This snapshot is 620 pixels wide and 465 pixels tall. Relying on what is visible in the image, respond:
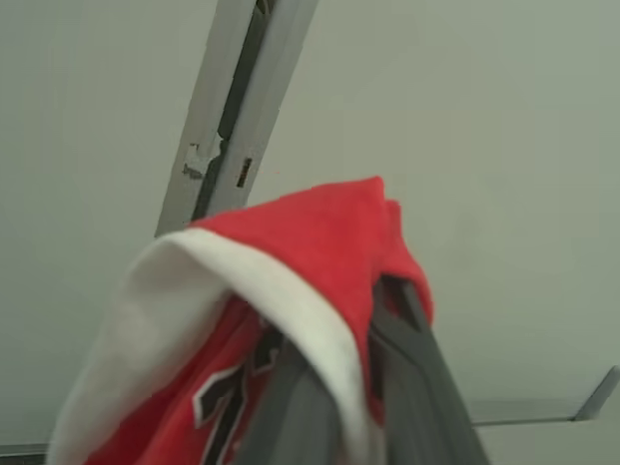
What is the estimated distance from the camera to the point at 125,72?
0.45m

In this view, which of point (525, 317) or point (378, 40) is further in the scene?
point (525, 317)

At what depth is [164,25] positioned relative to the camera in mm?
438

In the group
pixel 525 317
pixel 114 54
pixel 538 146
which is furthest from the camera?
pixel 525 317

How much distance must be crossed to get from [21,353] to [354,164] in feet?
1.42

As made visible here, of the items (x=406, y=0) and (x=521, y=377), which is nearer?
(x=406, y=0)

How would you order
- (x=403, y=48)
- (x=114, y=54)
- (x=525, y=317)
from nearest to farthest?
(x=114, y=54) → (x=403, y=48) → (x=525, y=317)

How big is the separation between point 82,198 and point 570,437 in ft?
1.81

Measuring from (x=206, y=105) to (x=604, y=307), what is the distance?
33.59 inches

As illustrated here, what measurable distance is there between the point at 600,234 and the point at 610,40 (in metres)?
0.34

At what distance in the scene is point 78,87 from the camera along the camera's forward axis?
44.3cm

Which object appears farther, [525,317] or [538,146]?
[525,317]

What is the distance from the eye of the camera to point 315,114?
1.718 feet

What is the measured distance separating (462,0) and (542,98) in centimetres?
18.8

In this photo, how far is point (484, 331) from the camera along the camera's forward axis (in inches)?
32.58

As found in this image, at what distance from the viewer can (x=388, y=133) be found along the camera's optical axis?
564 millimetres

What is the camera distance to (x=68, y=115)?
0.45 meters

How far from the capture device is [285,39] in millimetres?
474

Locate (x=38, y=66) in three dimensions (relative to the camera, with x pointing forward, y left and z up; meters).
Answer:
(0.424, 0.232, 0.142)

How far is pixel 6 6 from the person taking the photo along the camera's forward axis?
1.291 ft

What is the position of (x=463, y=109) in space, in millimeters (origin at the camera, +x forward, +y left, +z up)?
(577, -188, 150)

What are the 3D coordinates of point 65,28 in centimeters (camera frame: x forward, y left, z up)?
(41.5, 20.6, 17.2)

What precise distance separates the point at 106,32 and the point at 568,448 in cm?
58.6
